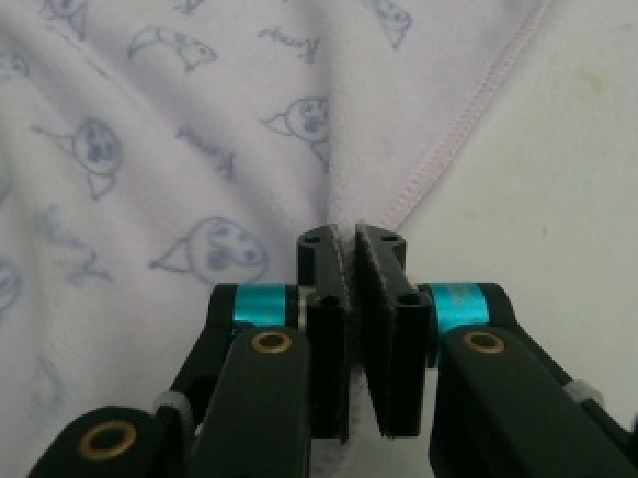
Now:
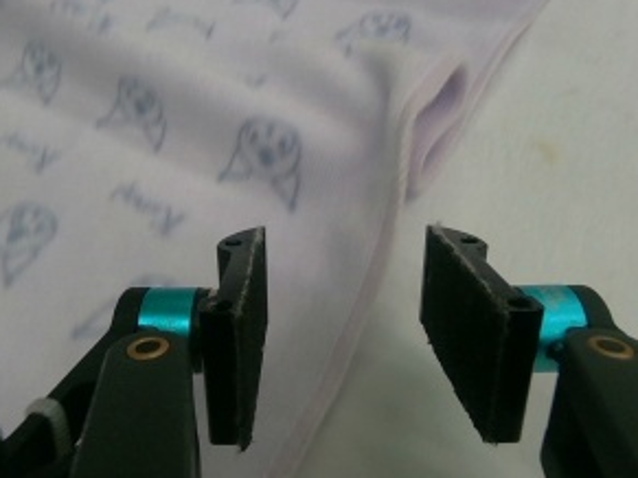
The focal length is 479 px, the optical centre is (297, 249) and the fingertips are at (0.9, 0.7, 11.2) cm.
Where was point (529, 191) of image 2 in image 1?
[573, 118]
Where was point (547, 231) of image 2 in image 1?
[587, 155]
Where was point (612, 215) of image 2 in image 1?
out of view
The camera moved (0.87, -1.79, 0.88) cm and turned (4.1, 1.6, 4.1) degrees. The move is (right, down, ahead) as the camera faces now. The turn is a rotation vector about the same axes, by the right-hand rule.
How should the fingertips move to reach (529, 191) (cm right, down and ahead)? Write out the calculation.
Same point in image 1: (573, 118)
Lens distortion: small
With the camera's turn undone = (573, 118) rotated by (-4.1, -1.6, -4.1) degrees = (542, 138)
Shift in y = 138 - 191 = -53 px
Pixels from centre = 138 - 249 = -111 px
Depth = (focal length * move down - pixels from centre * move ahead) / shift = (479 * (-1.79) - (-111) * 0.88) / (-53) = (-857.41 - (-97.68)) / (-53) = -759.73 / (-53) = 14.3 cm
Right of the camera = (x - centre x) * depth / focal length = (529 - 297) * 14.3 / 479 = 6.9 cm
Down from the camera = (y - centre y) * depth / focal length = (191 - 249) * 14.3 / 479 = -1.7 cm
From the fingertips = (right, down, depth) - fingertips = (6.9, -1.7, 14.3) - (0.9, 0.7, 11.2) = (6.0, -2.4, 3.1) cm
Between the fingers? no
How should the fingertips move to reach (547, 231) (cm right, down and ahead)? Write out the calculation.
Same point in image 1: (587, 155)
Lens distortion: small
With the camera's turn undone = (587, 155) rotated by (-4.1, -1.6, -4.1) degrees = (560, 172)
Shift in y = 172 - 231 = -59 px
Pixels from centre = 172 - 249 = -77 px
Depth = (focal length * move down - pixels from centre * move ahead) / shift = (479 * (-1.79) - (-77) * 0.88) / (-59) = (-857.41 - (-67.76)) / (-59) = -789.65 / (-59) = 13.4 cm
Right of the camera = (x - centre x) * depth / focal length = (547 - 297) * 13.4 / 479 = 7.0 cm
Down from the camera = (y - centre y) * depth / focal length = (231 - 249) * 13.4 / 479 = -0.5 cm
From the fingertips = (right, down, depth) - fingertips = (7.0, -0.5, 13.4) - (0.9, 0.7, 11.2) = (6.1, -1.2, 2.2) cm
Between the fingers? no
